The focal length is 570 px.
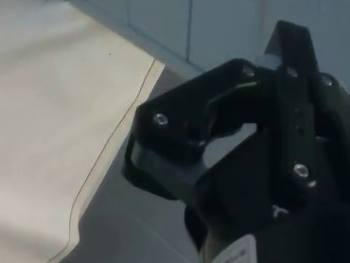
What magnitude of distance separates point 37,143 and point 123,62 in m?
0.139

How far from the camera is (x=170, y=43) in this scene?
0.488 m

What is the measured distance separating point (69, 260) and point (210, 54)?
4.471ft

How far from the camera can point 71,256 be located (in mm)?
1692

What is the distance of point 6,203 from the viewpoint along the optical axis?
0.677 m

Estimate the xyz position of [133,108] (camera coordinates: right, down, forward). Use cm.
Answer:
(-5.4, -3.1, 76.2)

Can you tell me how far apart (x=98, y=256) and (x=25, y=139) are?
102.4 centimetres

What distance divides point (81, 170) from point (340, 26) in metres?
0.474

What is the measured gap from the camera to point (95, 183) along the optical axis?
78.5cm

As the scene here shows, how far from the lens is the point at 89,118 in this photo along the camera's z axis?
0.708 meters

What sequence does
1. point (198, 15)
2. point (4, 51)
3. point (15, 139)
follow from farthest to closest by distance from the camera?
point (15, 139)
point (4, 51)
point (198, 15)

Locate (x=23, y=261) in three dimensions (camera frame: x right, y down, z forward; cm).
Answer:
(-19.4, 16.7, 75.5)

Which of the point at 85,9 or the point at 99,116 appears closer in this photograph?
the point at 85,9

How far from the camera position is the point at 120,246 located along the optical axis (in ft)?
5.097

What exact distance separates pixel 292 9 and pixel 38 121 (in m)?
0.371

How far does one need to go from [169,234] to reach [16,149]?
2.744 ft

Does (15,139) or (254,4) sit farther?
(15,139)

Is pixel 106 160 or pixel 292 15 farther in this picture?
pixel 106 160

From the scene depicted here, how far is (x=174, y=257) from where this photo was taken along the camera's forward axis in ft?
4.681

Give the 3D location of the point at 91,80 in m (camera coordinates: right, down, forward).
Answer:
(-0.097, -0.059, 0.678)

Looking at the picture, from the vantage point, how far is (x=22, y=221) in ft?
2.328

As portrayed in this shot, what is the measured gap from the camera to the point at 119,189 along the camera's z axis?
154.6 centimetres

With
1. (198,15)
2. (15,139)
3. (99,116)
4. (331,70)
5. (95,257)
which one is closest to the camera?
(331,70)
